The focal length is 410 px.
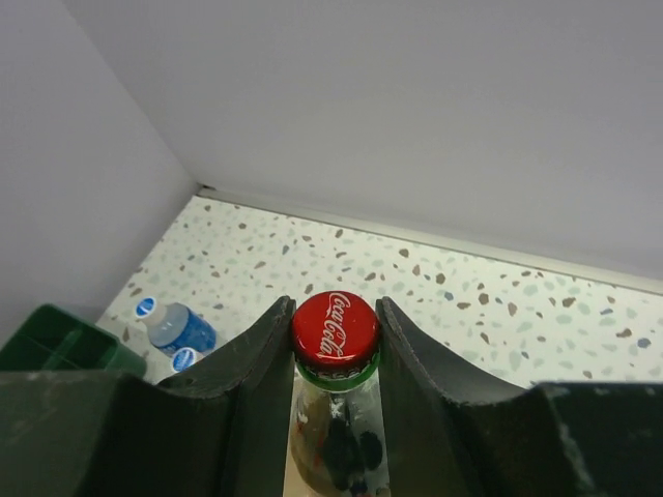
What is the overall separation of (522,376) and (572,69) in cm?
36.0

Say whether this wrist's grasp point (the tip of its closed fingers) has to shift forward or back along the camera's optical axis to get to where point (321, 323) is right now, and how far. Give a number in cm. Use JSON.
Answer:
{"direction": "back", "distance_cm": 2.5}

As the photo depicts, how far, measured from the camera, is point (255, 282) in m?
0.724

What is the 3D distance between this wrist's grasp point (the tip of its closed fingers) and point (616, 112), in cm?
40.4

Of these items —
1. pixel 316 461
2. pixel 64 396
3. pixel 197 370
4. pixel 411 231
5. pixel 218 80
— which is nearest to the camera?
pixel 64 396

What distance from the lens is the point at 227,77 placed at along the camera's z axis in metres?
0.603

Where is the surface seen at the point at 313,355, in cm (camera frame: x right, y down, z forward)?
(-0.8, 2.9, 11.8)

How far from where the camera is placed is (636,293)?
54.1 centimetres

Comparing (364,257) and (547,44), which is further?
(364,257)

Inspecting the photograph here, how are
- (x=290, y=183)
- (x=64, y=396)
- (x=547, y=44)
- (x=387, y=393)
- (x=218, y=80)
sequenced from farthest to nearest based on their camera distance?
(x=290, y=183) > (x=218, y=80) > (x=547, y=44) > (x=387, y=393) > (x=64, y=396)

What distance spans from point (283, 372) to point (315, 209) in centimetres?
68.3

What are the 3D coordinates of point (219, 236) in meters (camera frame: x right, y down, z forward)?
(-0.241, -0.036, 0.814)

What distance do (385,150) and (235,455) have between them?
55.8 centimetres

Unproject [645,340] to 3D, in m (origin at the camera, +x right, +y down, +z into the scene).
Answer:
(0.384, 0.107, 0.505)

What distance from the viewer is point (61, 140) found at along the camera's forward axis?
68.4 cm

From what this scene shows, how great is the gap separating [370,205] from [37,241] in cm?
57.5

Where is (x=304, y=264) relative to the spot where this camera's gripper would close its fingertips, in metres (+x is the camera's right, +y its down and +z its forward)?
(-0.061, -0.001, 0.568)

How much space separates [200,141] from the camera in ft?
2.586

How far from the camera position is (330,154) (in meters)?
0.648

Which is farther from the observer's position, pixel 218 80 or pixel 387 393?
pixel 218 80

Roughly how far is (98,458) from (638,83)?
1.567 ft

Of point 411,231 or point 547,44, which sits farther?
point 411,231

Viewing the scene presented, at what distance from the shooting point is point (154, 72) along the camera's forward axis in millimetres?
673

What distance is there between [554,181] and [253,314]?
0.490 meters

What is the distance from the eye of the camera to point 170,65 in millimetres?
640

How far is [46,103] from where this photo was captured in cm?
65.1

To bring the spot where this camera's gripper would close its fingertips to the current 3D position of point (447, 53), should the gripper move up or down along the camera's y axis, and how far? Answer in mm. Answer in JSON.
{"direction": "up", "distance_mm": 229}
